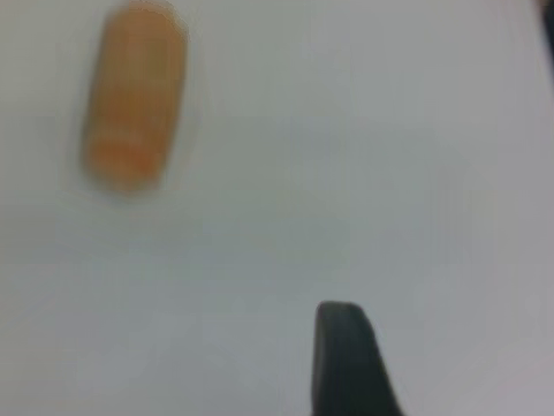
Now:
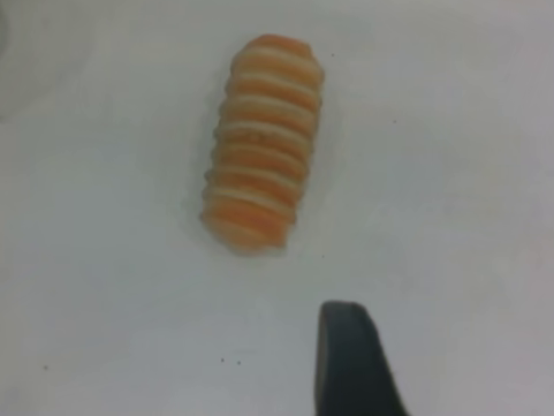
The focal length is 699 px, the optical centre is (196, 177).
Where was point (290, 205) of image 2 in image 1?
[162, 145]
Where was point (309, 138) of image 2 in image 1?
[177, 88]
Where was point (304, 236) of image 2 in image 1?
[177, 178]
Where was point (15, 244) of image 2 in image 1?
out of view
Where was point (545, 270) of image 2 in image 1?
[384, 194]
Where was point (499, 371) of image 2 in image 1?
[351, 278]
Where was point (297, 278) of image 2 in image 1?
[172, 213]
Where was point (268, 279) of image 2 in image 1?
[146, 216]
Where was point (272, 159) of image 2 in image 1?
[143, 102]
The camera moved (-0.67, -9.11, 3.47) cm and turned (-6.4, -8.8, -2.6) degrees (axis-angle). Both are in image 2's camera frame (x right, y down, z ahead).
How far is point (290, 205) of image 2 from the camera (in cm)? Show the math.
Same point in image 1: (162, 145)
Lens distortion: small
With the camera's turn undone = (162, 145) rotated by (6.4, 8.8, 2.6) degrees = (273, 66)
Parallax in y = 66 - 205 = -139 px
Pixels from centre = 66 - 177 = -111 px
Depth = (focal length · move down - pixels from centre · move ahead) / parallax = (699 · (-9.11) - (-111) · 3.47) / (-139) = (-6367.89 - (-385.17)) / (-139) = -5982.72 / (-139) = 43.0 cm
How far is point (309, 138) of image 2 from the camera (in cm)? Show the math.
Same point in image 1: (177, 88)
Lens distortion: small
With the camera's turn undone = (177, 88) rotated by (6.4, 8.8, 2.6) degrees = (292, 8)
Parallax in y = 8 - 138 = -130 px
Pixels from centre = 8 - 177 = -169 px
Depth = (focal length · move down - pixels from centre · move ahead) / parallax = (699 · (-9.11) - (-169) · 3.47) / (-130) = (-6367.89 - (-586.43)) / (-130) = -5781.46 / (-130) = 44.5 cm
